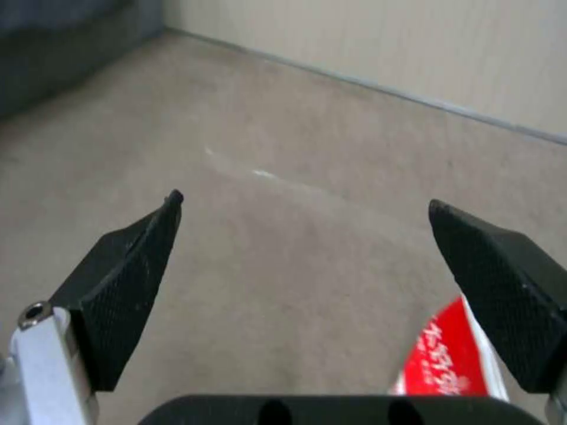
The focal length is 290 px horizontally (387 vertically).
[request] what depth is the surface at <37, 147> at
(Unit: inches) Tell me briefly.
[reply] That's 19.1 inches.
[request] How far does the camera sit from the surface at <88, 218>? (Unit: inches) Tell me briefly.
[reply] Depth: 15.6 inches.
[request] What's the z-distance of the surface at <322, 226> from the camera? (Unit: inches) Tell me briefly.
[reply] About 17.0 inches from the camera.
